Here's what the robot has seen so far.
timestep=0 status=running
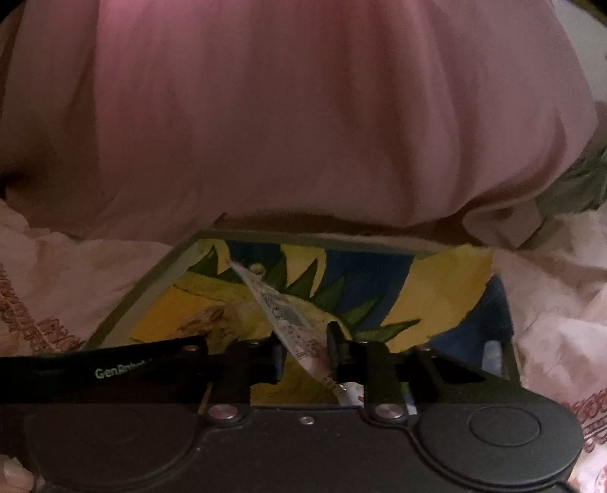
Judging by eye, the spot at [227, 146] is 16.9 in from the camera.
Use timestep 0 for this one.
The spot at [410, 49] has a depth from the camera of 9.3 in.
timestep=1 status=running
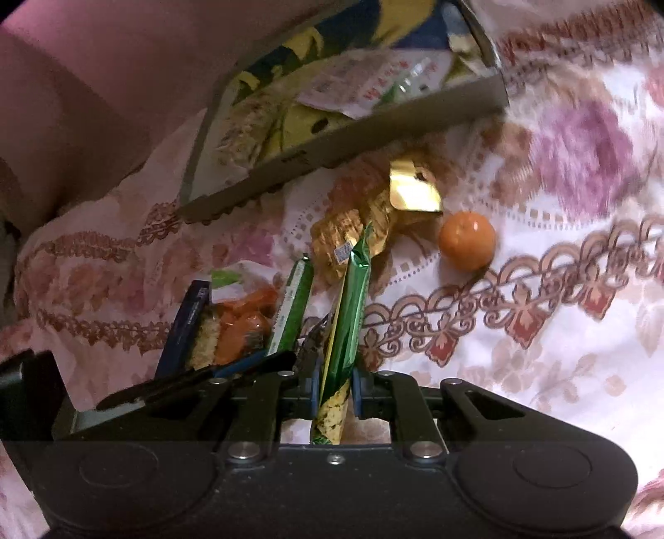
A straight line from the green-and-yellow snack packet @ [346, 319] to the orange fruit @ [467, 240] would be 3.2 in long.
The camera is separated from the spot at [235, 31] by 15.5 in.
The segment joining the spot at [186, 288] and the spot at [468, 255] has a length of 12.0 in.
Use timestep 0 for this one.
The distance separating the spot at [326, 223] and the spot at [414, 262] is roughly 5.9 in.
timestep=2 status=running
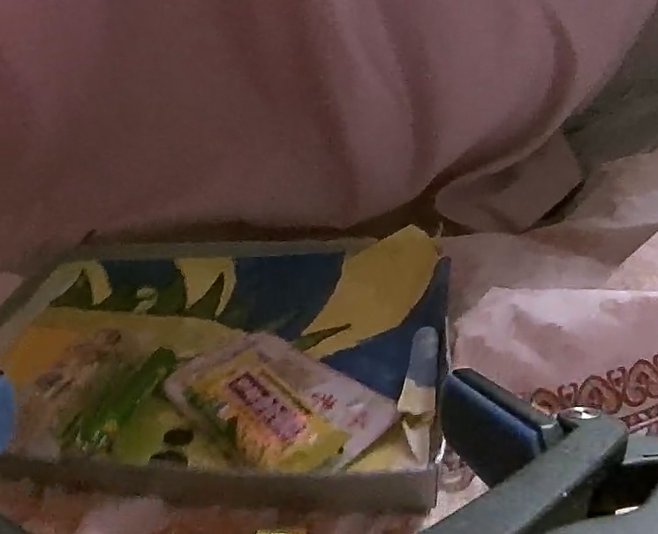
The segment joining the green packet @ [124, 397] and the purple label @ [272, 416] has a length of 3.8 in.
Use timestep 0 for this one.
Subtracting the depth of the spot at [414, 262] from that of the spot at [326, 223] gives 4.2 in.
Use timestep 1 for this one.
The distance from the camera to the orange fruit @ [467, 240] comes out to 6.2 in.
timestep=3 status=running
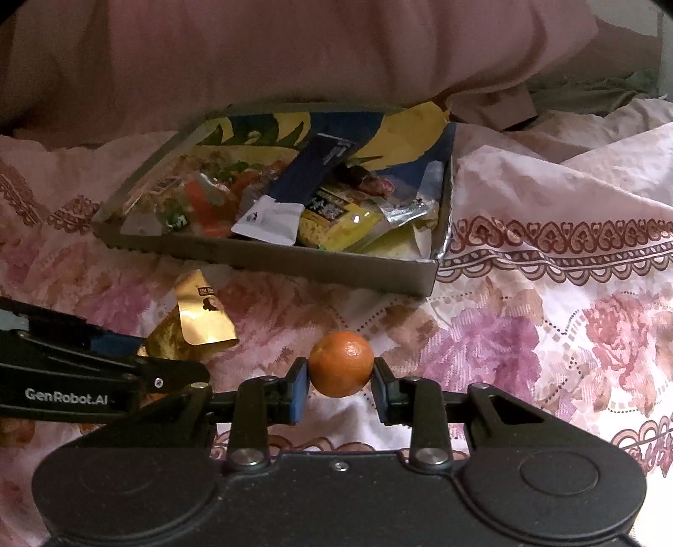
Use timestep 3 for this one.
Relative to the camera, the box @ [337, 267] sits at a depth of 8.2 in.
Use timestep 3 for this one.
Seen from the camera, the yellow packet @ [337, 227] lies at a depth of 8.5 in.
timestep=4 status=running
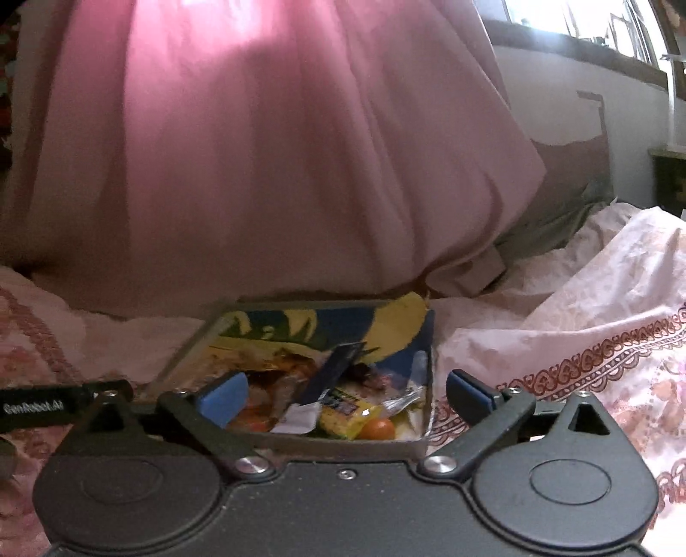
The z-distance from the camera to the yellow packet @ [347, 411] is 11.9 in.
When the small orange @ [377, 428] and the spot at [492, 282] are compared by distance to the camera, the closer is the small orange @ [377, 428].
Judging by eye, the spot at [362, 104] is 17.5 in from the camera.
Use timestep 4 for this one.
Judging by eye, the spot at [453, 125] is 17.7 in from the camera.
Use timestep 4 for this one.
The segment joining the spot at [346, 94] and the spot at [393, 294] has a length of 14.2 in.
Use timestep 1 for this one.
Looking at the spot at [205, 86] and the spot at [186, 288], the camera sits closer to the spot at [186, 288].
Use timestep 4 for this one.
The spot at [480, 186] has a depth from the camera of 18.4 in.
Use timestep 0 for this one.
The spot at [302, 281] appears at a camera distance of 12.2 in.
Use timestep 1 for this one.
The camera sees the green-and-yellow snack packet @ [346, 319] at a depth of 5.0 in.
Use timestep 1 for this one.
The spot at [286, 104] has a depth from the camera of 12.3 in.
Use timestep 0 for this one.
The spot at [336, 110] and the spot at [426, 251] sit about 9.0 in from each other.
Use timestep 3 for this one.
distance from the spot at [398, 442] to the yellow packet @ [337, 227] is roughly 5.6 in
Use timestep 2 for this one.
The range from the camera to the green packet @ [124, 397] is 15.9 in.
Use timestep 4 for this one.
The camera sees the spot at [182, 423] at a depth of 2.7 in.
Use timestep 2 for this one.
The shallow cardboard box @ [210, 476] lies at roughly 13.6 in from the camera.
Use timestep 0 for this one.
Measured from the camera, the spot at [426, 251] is 11.3 in away.
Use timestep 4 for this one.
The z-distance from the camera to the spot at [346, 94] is 17.0 in.
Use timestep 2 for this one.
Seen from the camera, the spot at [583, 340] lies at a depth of 15.4 in.
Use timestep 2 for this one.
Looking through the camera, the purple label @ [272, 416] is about 15.3 in away.
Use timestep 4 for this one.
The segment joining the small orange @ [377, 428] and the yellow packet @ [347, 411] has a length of 1.5 in.
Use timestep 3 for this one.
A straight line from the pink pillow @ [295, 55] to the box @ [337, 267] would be 16.8 in long.
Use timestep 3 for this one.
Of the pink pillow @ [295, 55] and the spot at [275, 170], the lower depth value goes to the spot at [275, 170].
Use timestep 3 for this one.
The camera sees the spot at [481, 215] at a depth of 9.3 in.
